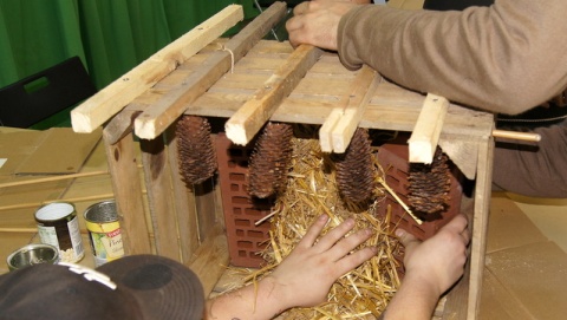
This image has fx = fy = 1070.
Operator: What does the perforated clay brick at x=241, y=206 measure lengthwise?
Robot: Lengthwise, the perforated clay brick at x=241, y=206 comes in at around 0.26 meters.
Operator: What's the actual width across the wooden plank at x=151, y=71?
Robot: In reality, the wooden plank at x=151, y=71 is 0.04 meters wide.
Operator: Pick the nearer of the pine cone at x=271, y=161 and the perforated clay brick at x=241, y=206.
Robot: When the pine cone at x=271, y=161 and the perforated clay brick at x=241, y=206 are compared by distance to the camera, the closer is the pine cone.
Operator: what length is the pine cone at x=271, y=161
Robot: The actual length of the pine cone at x=271, y=161 is close to 0.12 meters.
Operator: Width across the perforated clay brick at x=241, y=206, please.
Robot: The true width of the perforated clay brick at x=241, y=206 is 0.09 meters.
Operator: Whats the length of the tin can at x=104, y=232
Robot: Taking its longest dimension, the tin can at x=104, y=232 measures about 0.11 meters.
Operator: What's the actual width across the pine cone at x=271, y=161?
Robot: The real width of the pine cone at x=271, y=161 is roughly 0.06 meters.
